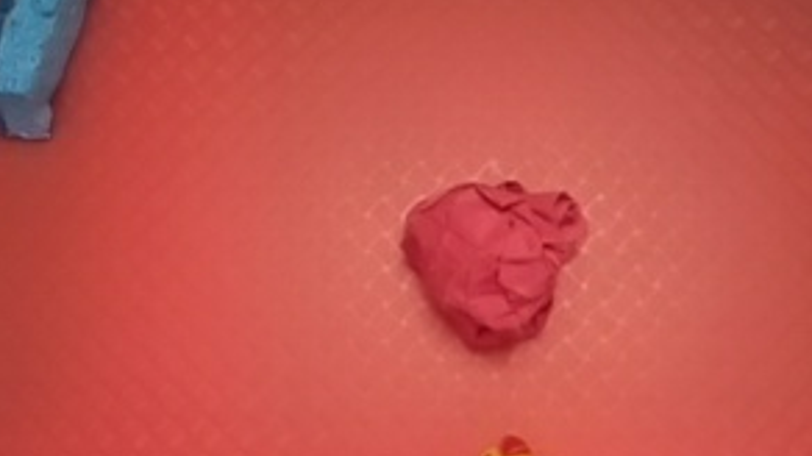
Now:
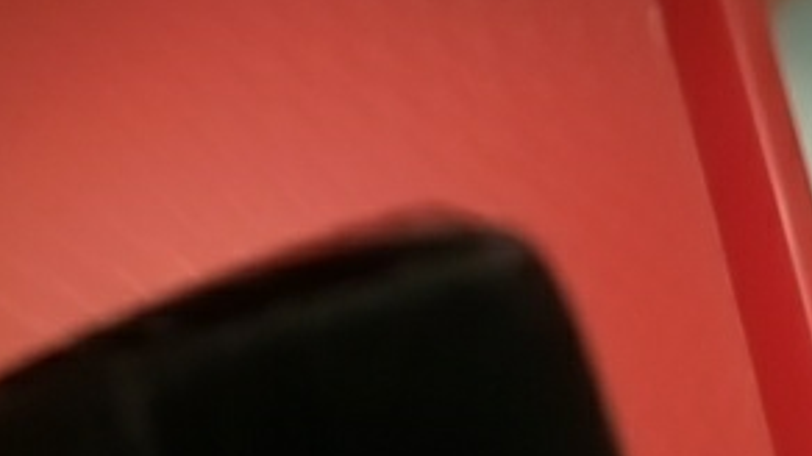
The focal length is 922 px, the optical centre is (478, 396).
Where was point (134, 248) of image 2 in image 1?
[671, 51]
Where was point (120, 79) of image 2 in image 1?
out of view
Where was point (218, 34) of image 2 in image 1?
out of view
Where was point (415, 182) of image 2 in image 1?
out of view
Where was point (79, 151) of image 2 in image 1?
out of view
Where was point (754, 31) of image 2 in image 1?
out of view
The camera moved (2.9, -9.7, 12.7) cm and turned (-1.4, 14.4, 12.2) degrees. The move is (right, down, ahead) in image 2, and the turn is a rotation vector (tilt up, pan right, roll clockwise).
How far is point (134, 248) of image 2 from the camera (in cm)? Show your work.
Match in image 1: (671, 51)
Lens distortion: small
Corrected for the turn = (671, 51) rotated by (1.4, -14.4, -12.2) degrees = (360, 20)
Parallax in y = 20 - 248 = -228 px
Pixels from centre = 20 - 396 = -376 px
Depth = (focal length × move down - pixels from centre × move ahead) / parallax = (922 × (-9.7) - (-376) × 12.7) / (-228) = (-8943.4 - (-4775.2)) / (-228) = -4168.2 / (-228) = 18.3 cm
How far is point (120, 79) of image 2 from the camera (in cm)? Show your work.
Match in image 1: out of view, so can't triangulate
Depth by eye ≈ 18.0 cm
